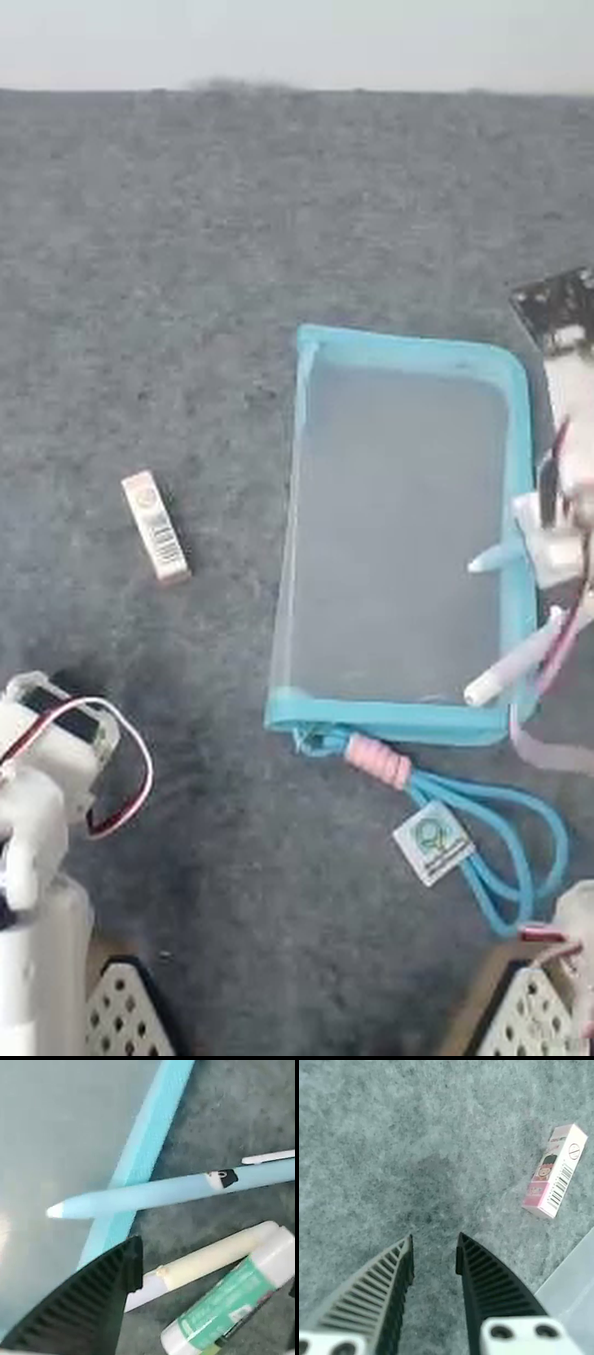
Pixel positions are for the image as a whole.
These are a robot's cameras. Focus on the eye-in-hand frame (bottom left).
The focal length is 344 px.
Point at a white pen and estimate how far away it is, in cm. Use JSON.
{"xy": [209, 1258], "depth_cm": 17.3}
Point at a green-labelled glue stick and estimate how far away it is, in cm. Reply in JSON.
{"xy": [243, 1297], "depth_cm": 16.2}
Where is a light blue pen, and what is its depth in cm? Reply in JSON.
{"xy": [201, 1186], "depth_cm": 15.6}
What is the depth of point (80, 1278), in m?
0.104
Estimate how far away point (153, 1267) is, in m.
0.183
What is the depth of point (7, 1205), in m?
0.173
